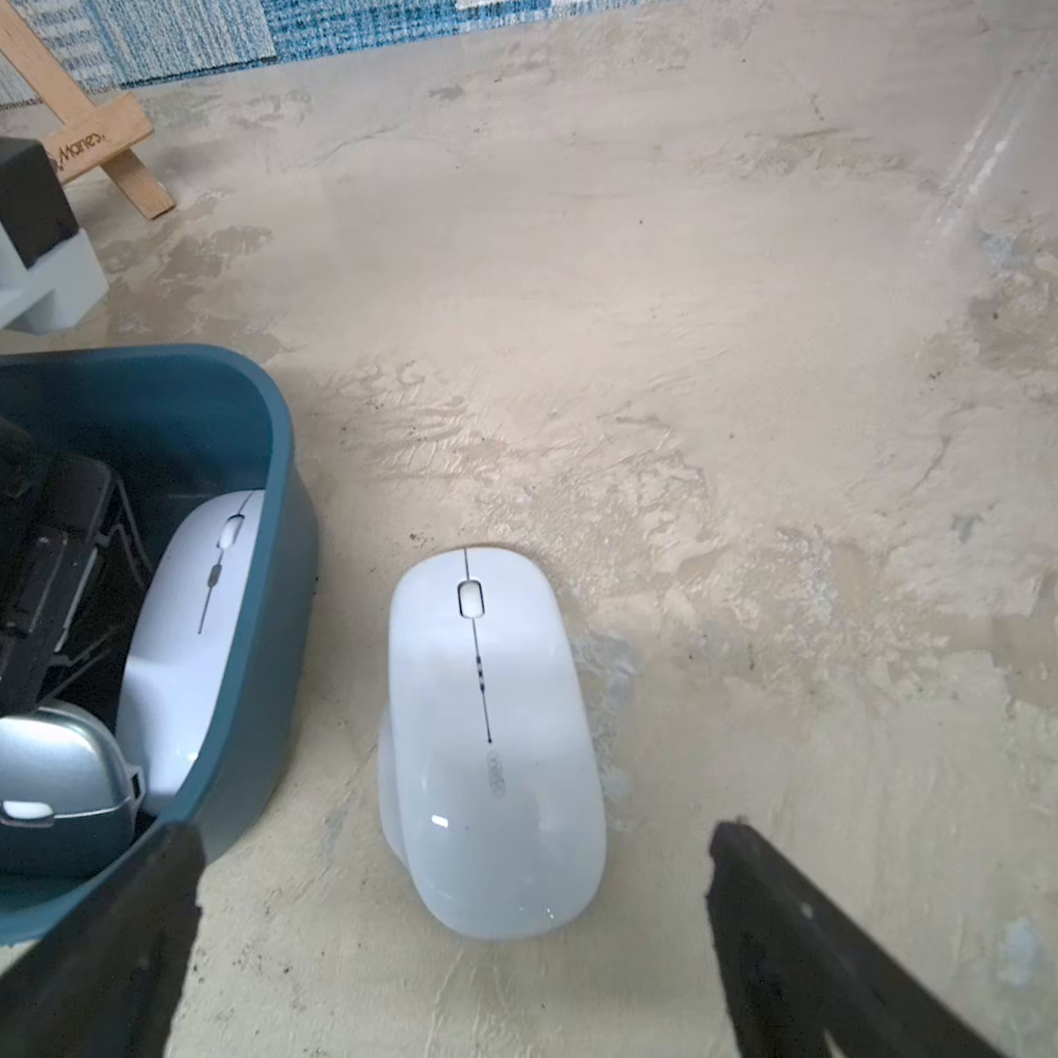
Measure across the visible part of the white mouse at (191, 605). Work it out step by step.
Real size: about 9.8 cm
Opposite edges: (146, 783), (219, 496)
Size in the image = sqrt((219 - 146)^2 + (783 - 496)^2) = 296 px
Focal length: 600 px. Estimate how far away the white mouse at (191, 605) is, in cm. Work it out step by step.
Distance = focal length * real size / size in the image = 600 * 9.8 / 296 = 19.9 cm
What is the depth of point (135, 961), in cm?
7.8
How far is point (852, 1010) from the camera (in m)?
0.063
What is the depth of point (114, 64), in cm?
46.6
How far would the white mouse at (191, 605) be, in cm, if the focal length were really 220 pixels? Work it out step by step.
Distance = focal length * real size / size in the image = 220 * 9.8 / 296 = 7.3 cm
